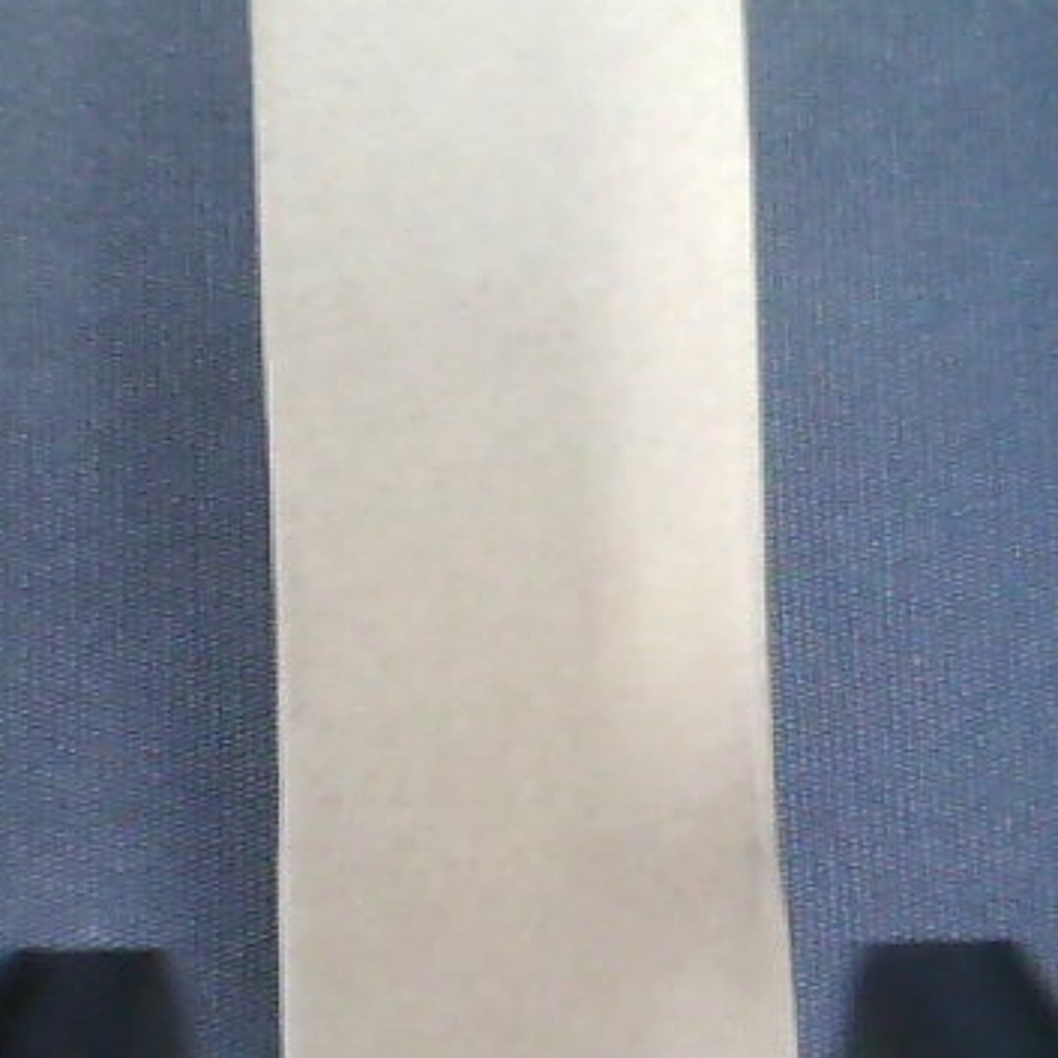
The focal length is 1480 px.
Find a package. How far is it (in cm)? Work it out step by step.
Pixel: (526, 654)
Endpoints: (275, 665), (767, 651)
Size in the image = sqrt((767 - 275)^2 + (665 - 651)^2) = 492 px
Physical size ≈ 4.2 cm
Depth = focal length * physical size / size in the image = 1480 * 4.2 / 492 = 12.6 cm
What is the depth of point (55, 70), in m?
0.310
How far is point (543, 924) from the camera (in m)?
0.125
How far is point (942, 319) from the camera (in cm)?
30.9
